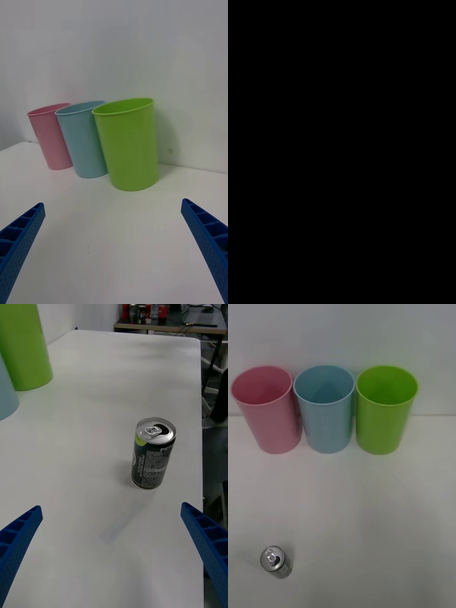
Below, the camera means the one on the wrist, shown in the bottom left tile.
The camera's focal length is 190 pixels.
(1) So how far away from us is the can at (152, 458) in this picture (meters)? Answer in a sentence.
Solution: The depth of the can at (152, 458) is 0.242 m.
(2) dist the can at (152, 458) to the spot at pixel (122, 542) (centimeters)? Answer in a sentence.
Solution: distance from the can at (152, 458) to the spot at pixel (122, 542) is roughly 11.6 cm
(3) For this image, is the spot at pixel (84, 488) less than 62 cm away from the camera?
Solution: yes
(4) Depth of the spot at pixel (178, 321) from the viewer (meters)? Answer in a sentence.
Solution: The camera sees the spot at pixel (178, 321) at a depth of 1.414 m.
